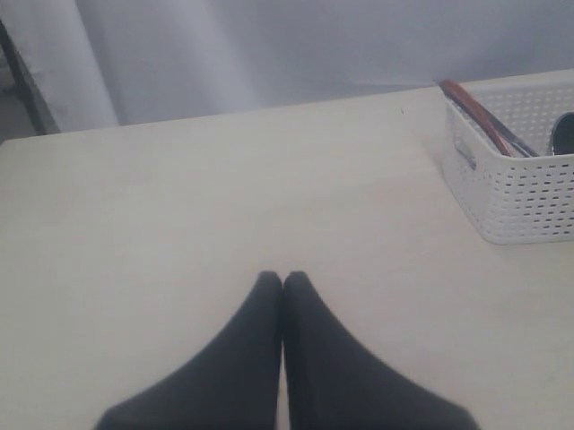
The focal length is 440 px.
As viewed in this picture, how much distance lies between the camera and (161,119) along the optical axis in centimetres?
72.4

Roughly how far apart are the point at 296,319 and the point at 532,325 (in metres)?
0.29

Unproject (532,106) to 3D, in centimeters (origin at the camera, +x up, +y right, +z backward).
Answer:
(9.3, 25.8, -46.5)

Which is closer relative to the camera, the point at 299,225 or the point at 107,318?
the point at 107,318

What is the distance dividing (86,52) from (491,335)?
637mm

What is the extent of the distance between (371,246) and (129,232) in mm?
234

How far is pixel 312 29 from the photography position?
66.9 centimetres

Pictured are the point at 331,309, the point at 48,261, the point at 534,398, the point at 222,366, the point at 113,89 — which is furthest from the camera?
the point at 113,89

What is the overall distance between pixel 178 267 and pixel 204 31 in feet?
1.33

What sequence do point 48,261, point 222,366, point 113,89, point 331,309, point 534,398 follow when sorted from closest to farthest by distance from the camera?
point 222,366 → point 534,398 → point 331,309 → point 48,261 → point 113,89

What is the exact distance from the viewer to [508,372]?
284 mm

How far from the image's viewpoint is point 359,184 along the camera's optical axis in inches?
18.58

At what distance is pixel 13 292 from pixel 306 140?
1.165 ft

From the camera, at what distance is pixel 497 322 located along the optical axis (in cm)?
31.5

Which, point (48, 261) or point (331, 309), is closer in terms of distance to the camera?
point (331, 309)

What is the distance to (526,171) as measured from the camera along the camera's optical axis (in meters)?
0.34

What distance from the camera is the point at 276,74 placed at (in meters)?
0.70

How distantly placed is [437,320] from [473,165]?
0.15 meters

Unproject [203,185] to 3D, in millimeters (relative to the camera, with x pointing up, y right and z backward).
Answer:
(10, -92, -496)

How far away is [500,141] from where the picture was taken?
14.54 inches

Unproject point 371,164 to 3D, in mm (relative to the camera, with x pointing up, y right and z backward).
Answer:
(35, 99, -506)

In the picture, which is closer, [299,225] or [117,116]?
[299,225]

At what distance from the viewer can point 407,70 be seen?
71.8cm
